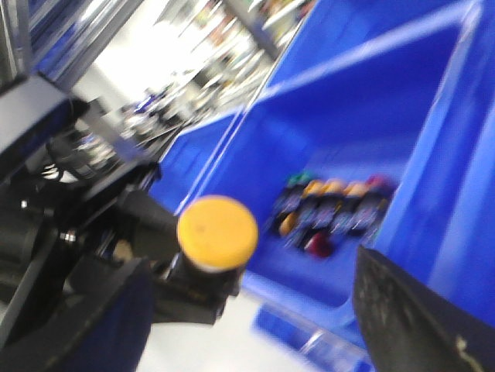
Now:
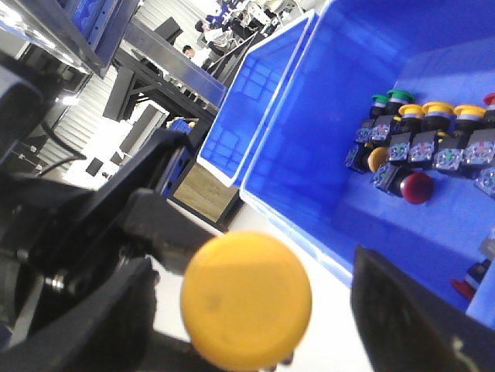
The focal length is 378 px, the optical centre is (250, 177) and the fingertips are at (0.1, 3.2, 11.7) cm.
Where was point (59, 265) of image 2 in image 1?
[71, 225]
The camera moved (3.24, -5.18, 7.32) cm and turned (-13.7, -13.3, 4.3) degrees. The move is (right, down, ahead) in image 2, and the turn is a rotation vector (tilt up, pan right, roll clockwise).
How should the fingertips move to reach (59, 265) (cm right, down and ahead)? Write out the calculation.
Match in image 1: (71, 225)
Lens distortion: small
Without the rotation = (71, 225) rotated by (13.7, 13.3, -4.3) degrees = (171, 143)
Shift in y = 143 − 265 = -122 px
Pixels from centre = 143 − 177 = -34 px
Depth = (focal length × move down − pixels from centre × move ahead) ÷ shift = (378 × (-5.18) − (-34) × 7.32) ÷ (-122) = (-1958.04 − (-248.88)) ÷ (-122) = -1709.16 ÷ (-122) = 14.0 cm
Right of the camera = (x − centre x) × depth ÷ focal length = (59 − 250) × 14.0 ÷ 378 = -7.1 cm
Down from the camera = (y − centre y) × depth ÷ focal length = (265 − 177) × 14.0 ÷ 378 = 3.3 cm
Offset = (right, down, depth) − fingertips = (-7.1, 3.3, 14.0) − (0.1, 3.2, 11.7) = (-7.2, 0.1, 2.3) cm
If I closed now, would that point be between the fingertips? no
